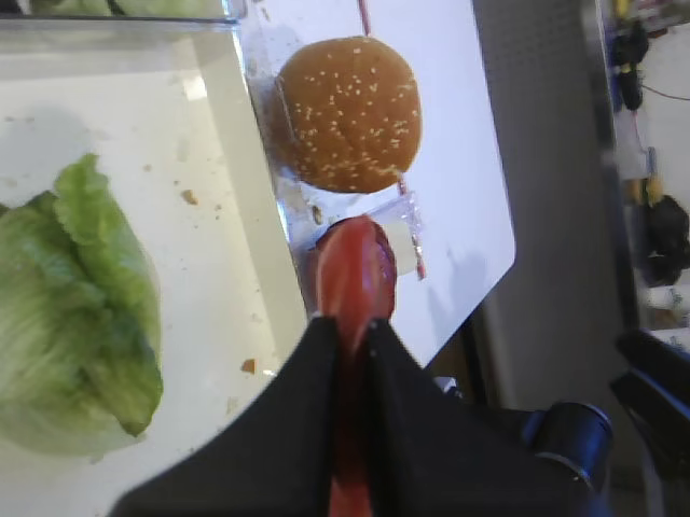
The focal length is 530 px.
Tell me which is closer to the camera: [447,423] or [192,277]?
[447,423]

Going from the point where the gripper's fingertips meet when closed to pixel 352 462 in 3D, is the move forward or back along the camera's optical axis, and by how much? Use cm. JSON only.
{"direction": "back", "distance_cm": 1.8}

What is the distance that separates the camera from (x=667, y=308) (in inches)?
56.61

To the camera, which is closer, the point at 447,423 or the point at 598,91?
the point at 447,423

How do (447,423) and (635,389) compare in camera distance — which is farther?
(635,389)

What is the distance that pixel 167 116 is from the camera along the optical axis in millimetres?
280

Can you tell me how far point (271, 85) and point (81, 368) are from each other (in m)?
0.192

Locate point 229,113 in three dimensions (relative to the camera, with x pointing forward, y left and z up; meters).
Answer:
(0.301, 0.067, 0.068)

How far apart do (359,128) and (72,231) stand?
0.522 feet

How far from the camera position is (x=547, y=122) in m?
1.278

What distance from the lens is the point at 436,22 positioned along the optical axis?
0.560 meters

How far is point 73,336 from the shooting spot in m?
0.195

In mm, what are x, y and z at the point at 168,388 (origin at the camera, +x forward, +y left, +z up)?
(267, 89, -78)

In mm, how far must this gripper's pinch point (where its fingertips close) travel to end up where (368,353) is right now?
22

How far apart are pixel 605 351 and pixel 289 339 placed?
1308mm

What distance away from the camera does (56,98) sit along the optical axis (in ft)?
0.770

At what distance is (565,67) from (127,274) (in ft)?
4.066

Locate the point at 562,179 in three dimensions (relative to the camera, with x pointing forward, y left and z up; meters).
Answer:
(1.304, -0.530, 0.132)

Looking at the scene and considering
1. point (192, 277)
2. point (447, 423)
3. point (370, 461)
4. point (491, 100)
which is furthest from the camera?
point (491, 100)

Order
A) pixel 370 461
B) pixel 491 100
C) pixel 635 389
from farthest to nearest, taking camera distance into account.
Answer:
pixel 491 100
pixel 635 389
pixel 370 461

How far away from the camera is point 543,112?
1.276 meters

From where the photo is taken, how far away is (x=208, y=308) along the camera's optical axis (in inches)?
11.44

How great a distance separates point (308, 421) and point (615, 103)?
1.359 meters

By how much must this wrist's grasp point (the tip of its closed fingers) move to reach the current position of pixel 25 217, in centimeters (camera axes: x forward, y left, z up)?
(6.9, 11.6, 3.4)

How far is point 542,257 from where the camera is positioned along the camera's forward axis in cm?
139.7

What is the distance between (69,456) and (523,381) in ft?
4.960

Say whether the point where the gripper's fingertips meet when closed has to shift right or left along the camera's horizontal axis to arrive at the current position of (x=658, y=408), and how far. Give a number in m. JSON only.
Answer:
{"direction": "right", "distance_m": 0.210}
